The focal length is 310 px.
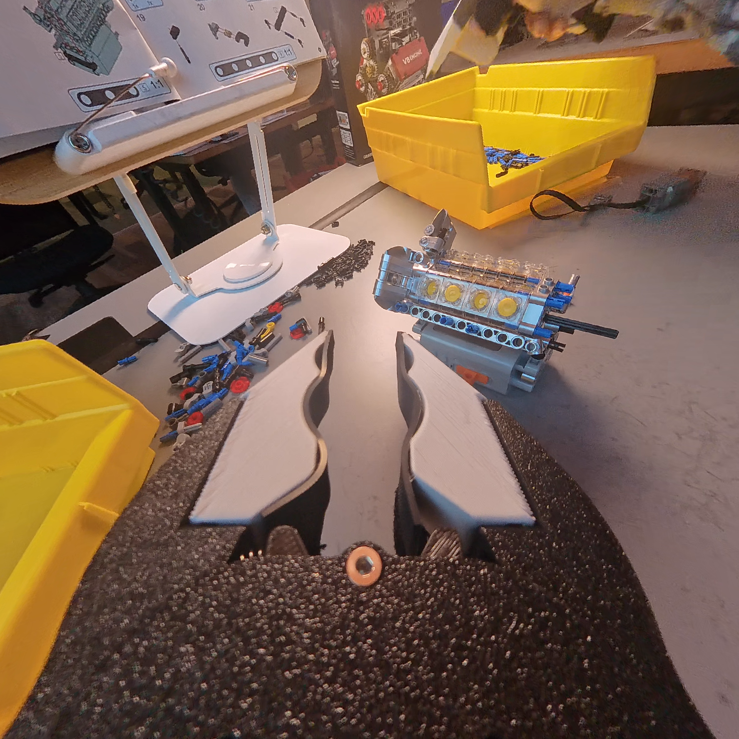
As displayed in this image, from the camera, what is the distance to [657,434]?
17.2cm

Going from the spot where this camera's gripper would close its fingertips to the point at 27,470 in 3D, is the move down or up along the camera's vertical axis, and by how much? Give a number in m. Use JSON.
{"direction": "down", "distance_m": 0.090}

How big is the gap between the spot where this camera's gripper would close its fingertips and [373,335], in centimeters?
12.1

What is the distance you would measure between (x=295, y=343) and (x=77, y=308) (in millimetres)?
2032

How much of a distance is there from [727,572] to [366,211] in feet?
1.56

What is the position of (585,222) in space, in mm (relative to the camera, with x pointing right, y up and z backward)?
(228, 155, -327)

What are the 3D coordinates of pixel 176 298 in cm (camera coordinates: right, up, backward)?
(-23.4, 8.6, -37.5)

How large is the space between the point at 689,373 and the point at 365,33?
2.073 ft

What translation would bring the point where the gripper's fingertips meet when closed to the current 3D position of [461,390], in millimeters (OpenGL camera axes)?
(29, -21, 53)

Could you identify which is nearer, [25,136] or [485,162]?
[25,136]

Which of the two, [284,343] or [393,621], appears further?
[284,343]

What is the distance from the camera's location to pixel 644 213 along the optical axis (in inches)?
12.40

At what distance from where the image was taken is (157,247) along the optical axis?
305mm

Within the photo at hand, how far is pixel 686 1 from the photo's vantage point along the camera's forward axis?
0.787 ft

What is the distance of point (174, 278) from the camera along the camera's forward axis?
1.128 ft

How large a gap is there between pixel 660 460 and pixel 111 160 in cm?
38.6

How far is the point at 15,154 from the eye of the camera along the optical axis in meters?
0.19

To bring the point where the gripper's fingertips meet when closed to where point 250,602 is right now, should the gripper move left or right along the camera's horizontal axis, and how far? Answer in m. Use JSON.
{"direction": "left", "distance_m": 0.018}

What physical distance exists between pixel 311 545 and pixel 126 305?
40.2 cm

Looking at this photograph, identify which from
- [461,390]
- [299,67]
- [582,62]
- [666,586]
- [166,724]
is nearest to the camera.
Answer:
[166,724]

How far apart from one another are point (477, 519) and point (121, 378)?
349 millimetres

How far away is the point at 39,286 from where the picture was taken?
135.8 cm

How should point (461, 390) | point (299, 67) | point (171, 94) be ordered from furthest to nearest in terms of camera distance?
point (299, 67) → point (171, 94) → point (461, 390)

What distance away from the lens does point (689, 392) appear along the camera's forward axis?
0.606 ft

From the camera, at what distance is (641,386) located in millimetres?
193

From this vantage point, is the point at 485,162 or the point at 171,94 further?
the point at 485,162

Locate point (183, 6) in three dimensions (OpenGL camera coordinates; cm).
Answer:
(-14.1, 27.4, -23.4)
